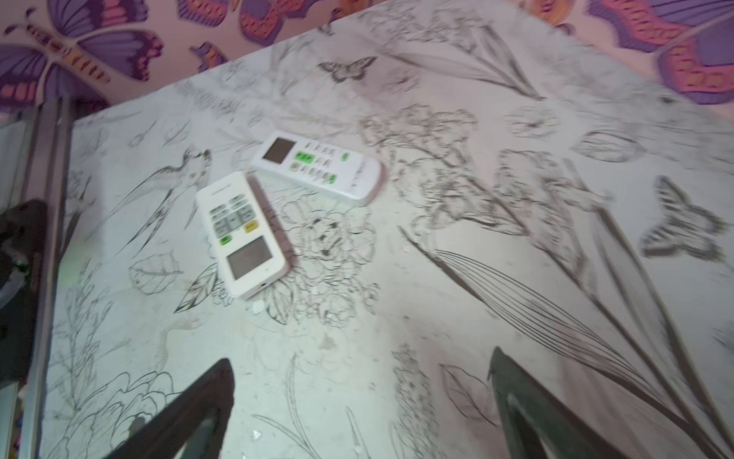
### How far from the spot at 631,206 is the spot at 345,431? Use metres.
Looks like 0.316 m.

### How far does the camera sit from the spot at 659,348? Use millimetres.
Looks like 202 mm.

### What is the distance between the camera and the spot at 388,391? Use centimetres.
Maybe 20.1 cm.

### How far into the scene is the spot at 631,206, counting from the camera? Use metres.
I'd estimate 0.255 m.

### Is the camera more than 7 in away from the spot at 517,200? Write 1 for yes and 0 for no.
1

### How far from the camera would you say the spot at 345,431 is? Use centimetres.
Depth: 19.1 cm.

